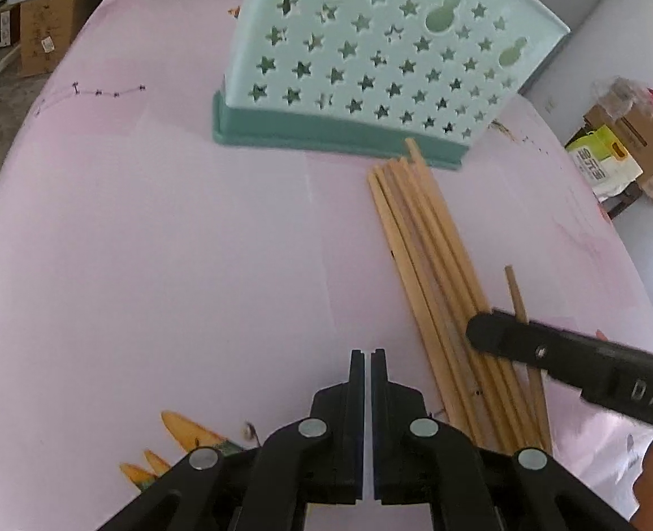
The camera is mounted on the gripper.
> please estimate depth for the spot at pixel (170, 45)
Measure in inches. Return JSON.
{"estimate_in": 8.7}
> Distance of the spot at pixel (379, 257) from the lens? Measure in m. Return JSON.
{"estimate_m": 0.170}
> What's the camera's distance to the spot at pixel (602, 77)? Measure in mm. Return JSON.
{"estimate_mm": 1221}
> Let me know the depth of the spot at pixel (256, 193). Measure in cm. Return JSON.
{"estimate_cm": 16.5}
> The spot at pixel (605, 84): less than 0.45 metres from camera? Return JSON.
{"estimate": false}
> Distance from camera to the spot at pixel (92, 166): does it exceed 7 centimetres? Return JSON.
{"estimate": true}
